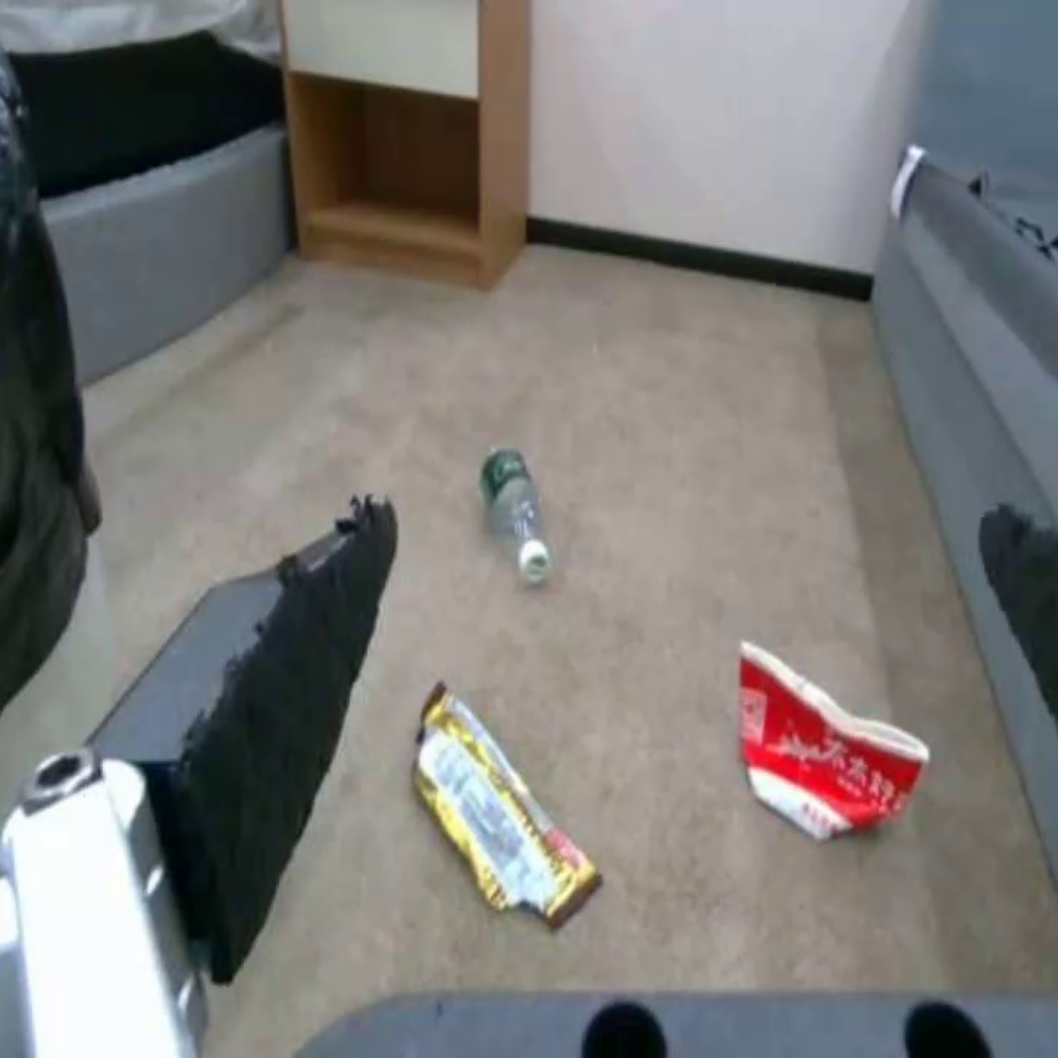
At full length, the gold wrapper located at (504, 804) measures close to 17.9 cm.
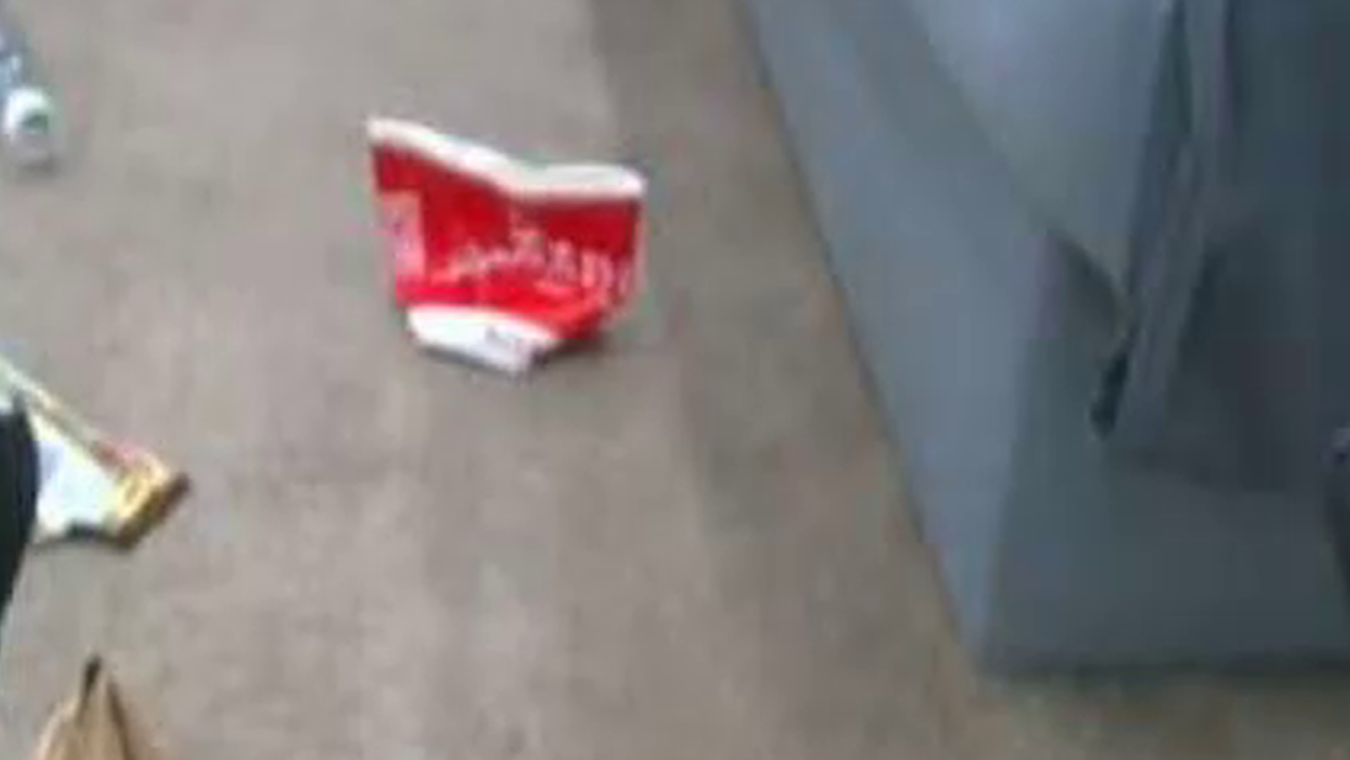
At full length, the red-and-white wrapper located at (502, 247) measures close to 15.6 cm.
